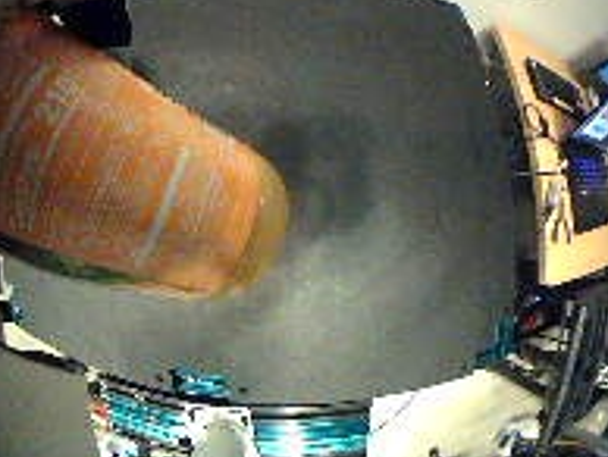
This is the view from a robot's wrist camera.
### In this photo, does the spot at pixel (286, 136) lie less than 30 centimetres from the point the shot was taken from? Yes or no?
no

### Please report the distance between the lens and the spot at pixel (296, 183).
35 centimetres

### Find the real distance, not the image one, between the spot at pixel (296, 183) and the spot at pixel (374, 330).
25 centimetres

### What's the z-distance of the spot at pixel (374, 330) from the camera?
34 centimetres

